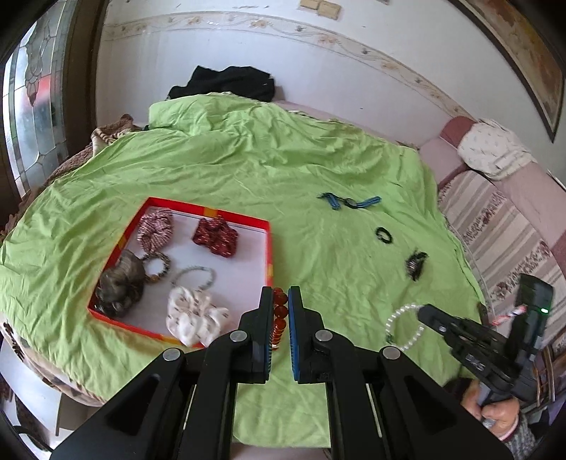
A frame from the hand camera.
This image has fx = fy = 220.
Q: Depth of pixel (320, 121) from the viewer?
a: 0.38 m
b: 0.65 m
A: b
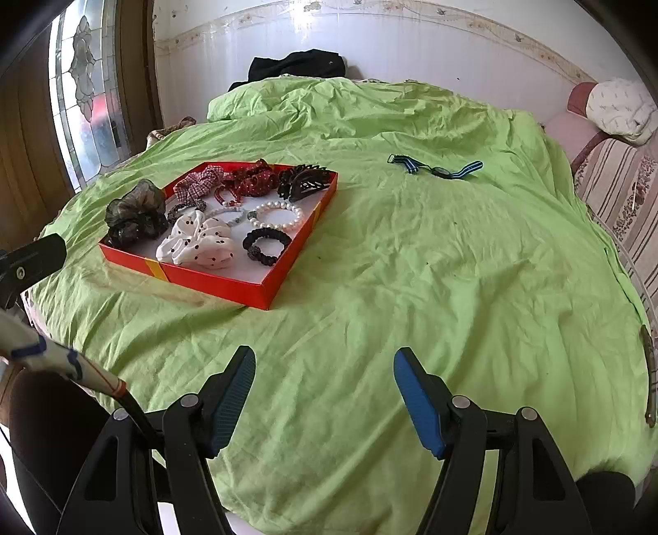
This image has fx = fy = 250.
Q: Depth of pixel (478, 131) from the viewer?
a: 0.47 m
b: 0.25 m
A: a
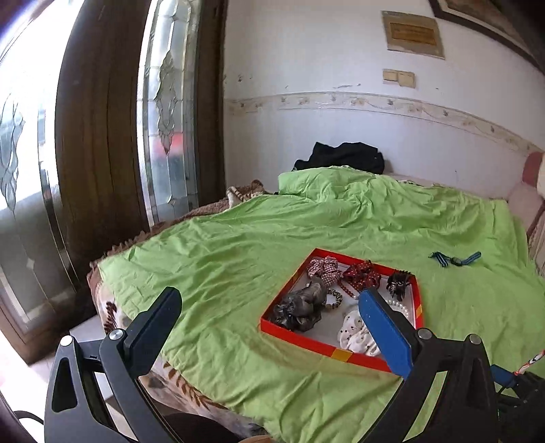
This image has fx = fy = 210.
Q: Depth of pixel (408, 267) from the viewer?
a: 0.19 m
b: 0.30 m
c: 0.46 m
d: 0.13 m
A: c
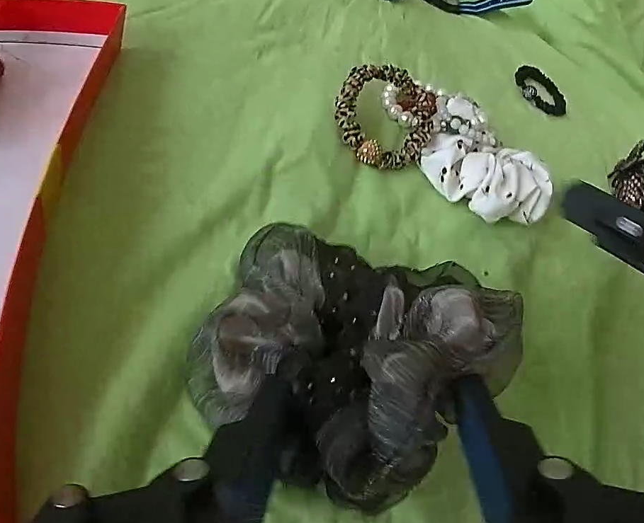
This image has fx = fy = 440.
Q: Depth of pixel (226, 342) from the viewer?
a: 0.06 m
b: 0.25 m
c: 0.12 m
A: c
